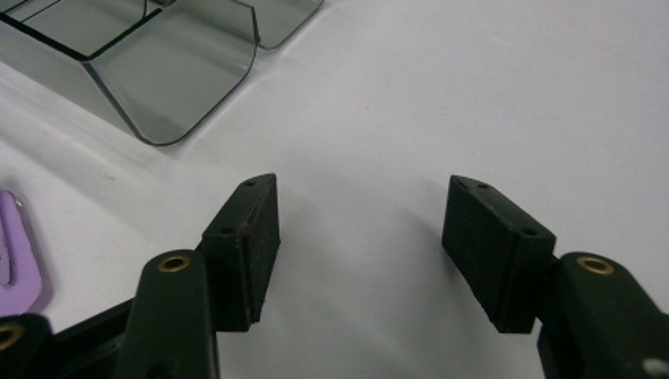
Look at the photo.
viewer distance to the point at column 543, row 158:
0.13 m
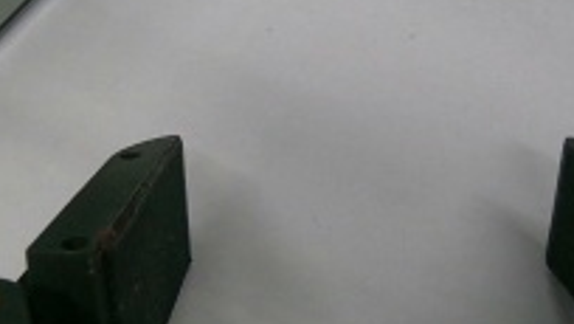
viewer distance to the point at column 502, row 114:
0.12 m
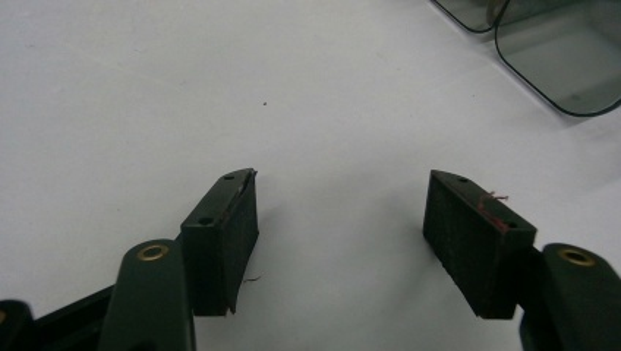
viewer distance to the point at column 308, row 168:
0.12 m
